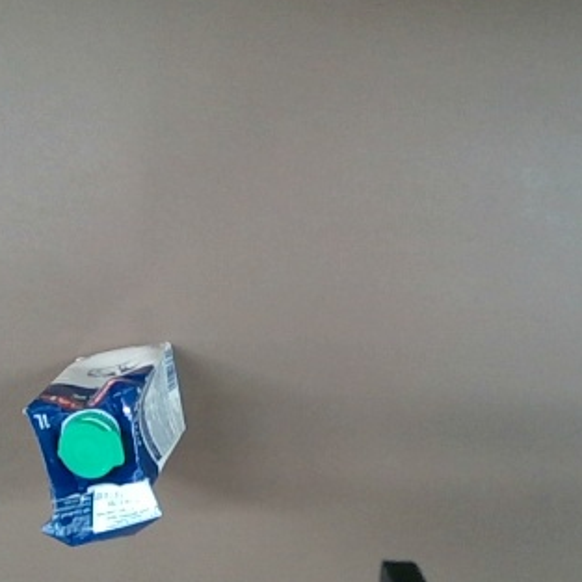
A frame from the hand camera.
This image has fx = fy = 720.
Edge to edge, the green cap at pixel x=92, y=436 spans 3.3 centimeters.
